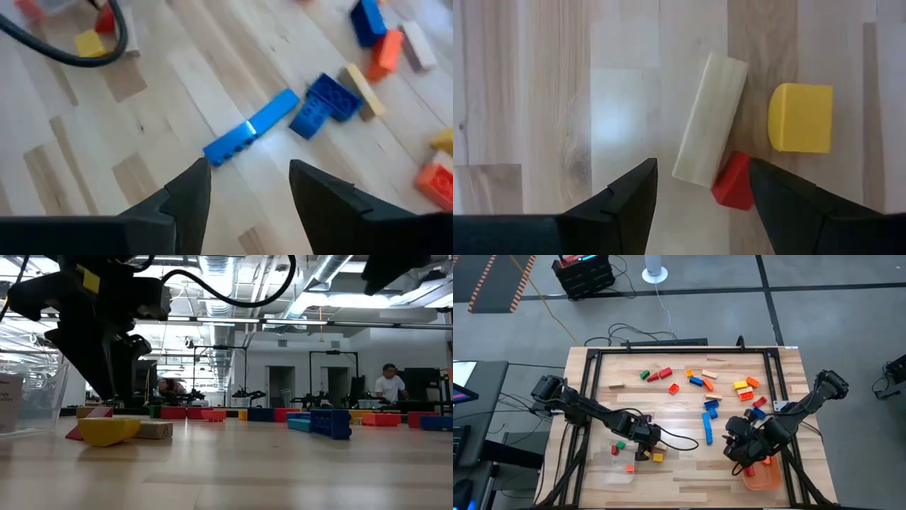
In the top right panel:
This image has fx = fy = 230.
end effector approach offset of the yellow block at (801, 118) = 0.027 m
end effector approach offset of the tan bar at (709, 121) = 0.030 m
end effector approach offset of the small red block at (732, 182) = 0.013 m
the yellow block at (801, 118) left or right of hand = Right
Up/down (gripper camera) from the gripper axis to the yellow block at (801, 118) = Up
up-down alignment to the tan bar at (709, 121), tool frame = 0.014 m up
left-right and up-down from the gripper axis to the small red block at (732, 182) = 0.018 m right, 0.016 m down
